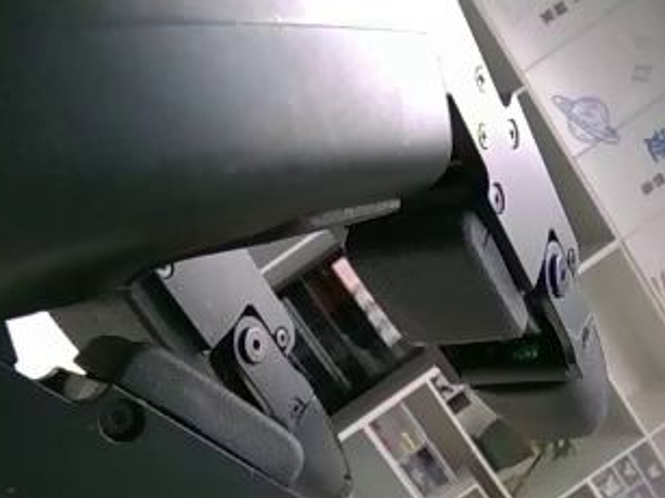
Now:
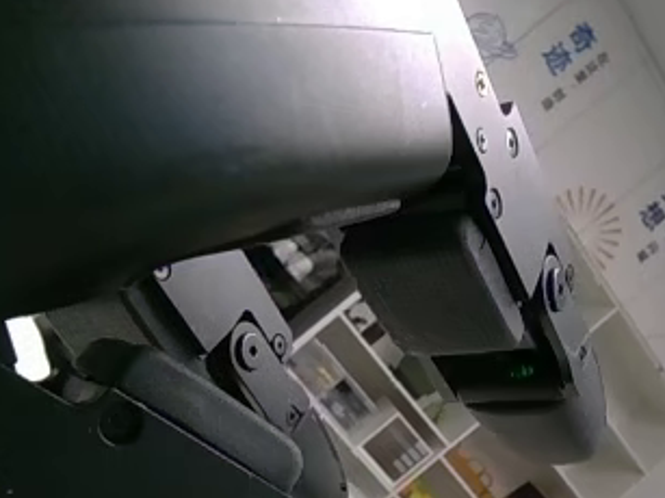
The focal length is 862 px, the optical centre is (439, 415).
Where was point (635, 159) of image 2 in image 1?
out of view
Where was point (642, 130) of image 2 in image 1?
out of view
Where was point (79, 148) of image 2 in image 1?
on the gripper
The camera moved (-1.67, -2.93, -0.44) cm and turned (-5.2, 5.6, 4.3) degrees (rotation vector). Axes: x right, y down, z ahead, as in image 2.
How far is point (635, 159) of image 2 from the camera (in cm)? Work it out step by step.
Match in image 1: out of view, so can't triangulate
Estimated depth: about 349.8 cm
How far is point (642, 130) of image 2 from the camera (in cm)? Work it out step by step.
Match in image 1: out of view, so can't triangulate
Estimated depth: about 347.6 cm
